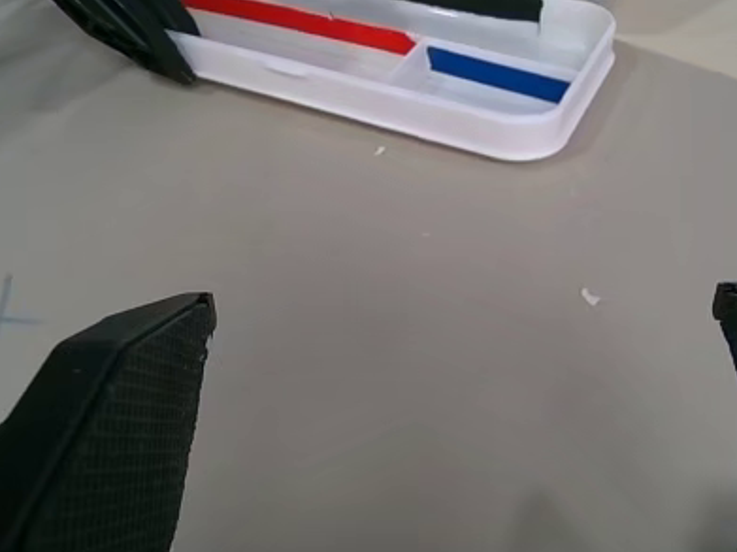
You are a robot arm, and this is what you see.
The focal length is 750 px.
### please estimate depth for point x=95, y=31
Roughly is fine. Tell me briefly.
0.29 m from the camera.

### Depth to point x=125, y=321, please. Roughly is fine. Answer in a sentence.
Point x=125, y=321 sits about 0.09 m away.

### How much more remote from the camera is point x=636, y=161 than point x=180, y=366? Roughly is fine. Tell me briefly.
Roughly 0.14 m.

